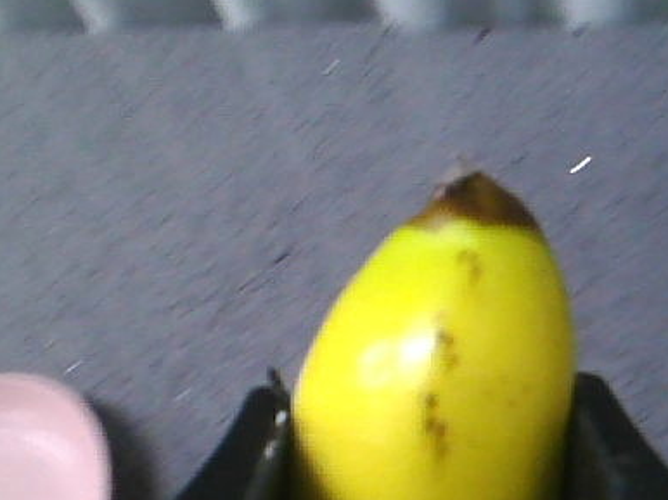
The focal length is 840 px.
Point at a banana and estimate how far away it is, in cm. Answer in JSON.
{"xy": [431, 400], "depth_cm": 8.9}
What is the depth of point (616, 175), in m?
0.440
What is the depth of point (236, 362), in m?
0.421
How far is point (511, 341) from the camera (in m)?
0.093
